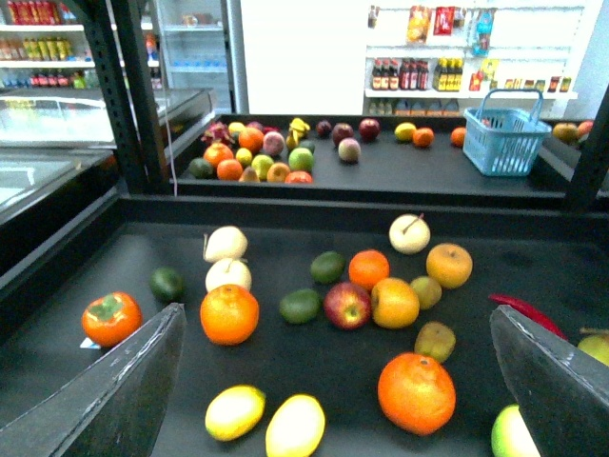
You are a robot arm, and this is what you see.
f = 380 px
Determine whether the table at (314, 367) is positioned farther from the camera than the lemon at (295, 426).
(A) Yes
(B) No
(A) Yes
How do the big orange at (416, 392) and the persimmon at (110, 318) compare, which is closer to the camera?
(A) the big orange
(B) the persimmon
(A) the big orange
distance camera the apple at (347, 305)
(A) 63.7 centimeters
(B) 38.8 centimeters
(A) 63.7 centimeters
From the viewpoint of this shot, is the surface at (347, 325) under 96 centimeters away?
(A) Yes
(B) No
(A) Yes
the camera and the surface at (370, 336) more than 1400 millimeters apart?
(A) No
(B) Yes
(A) No
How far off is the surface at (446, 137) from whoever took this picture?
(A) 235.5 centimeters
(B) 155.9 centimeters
(B) 155.9 centimeters
